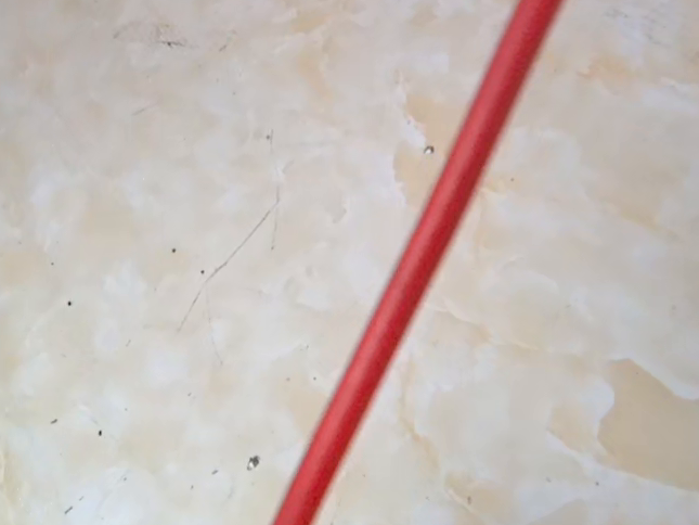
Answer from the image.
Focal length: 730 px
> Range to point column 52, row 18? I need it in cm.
38.7
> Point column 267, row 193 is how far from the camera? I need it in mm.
289
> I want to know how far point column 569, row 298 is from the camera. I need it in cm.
24.2
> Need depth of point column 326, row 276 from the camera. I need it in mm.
263
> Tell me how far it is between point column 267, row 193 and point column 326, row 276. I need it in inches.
1.8
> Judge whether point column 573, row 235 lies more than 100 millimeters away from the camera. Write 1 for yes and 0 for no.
1
